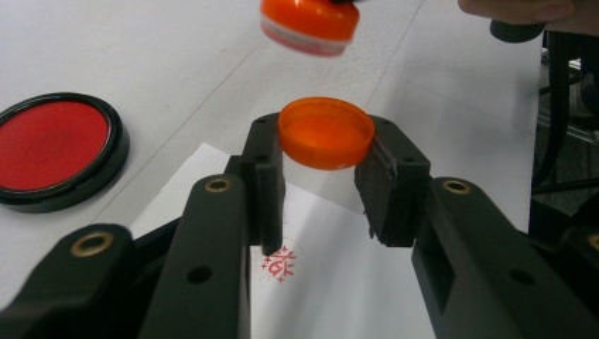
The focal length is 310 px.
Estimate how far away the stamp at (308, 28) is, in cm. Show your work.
True size ≈ 2.4 cm
Edges: (262, 28), (355, 28)
Size in the image = 355 − 262 = 93 px
Depth = focal length × true size ÷ size in the image = 310 × 2.4 ÷ 93 = 8.0 cm
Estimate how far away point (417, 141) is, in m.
0.192
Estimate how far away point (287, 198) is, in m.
0.163
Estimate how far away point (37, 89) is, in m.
0.187
